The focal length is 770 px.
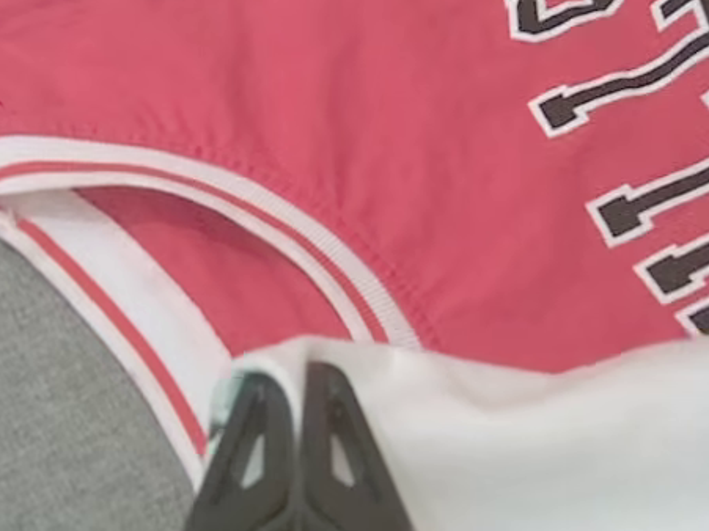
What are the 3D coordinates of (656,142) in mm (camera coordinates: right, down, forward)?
(76, -31, 204)

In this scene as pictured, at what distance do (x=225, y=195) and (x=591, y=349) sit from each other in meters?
0.093

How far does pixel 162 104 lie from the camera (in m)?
0.197

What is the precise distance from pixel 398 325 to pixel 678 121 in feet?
0.305

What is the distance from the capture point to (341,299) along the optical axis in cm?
17.8

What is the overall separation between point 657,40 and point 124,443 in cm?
17.2

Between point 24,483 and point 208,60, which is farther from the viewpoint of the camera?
point 208,60

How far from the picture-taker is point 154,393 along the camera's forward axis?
171mm

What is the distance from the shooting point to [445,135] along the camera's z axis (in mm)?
202

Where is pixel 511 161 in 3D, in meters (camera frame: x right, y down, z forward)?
(0.039, -0.026, 0.200)

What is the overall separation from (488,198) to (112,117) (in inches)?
3.80

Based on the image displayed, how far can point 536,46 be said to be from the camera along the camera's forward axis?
213 mm

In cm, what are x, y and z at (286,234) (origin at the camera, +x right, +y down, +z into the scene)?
(-1.6, -0.7, 18.0)

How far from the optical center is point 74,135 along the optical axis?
186 millimetres

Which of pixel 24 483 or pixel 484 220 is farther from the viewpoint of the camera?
pixel 484 220

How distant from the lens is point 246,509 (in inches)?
3.01

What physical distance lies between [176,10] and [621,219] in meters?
0.128

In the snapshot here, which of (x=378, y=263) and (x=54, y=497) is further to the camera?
(x=378, y=263)

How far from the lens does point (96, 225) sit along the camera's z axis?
186mm

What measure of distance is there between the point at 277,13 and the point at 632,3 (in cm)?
9.8

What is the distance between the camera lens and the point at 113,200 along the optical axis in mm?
189
